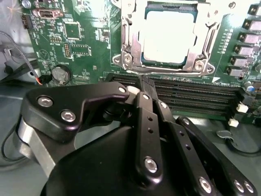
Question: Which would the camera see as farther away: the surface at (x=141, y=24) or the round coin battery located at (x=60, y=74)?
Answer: The round coin battery located at (x=60, y=74) is the more distant one.

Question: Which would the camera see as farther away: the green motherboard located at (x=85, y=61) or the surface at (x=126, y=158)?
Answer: The green motherboard located at (x=85, y=61) is the more distant one.

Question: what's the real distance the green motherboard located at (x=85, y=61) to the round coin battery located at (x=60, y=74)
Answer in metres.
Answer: approx 0.035 metres

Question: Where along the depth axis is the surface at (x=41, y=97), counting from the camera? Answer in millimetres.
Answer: 75 millimetres from the camera.

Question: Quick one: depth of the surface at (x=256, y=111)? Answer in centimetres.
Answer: I'd estimate 17.7 centimetres.

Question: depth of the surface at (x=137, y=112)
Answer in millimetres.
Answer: I'd estimate 97 millimetres.

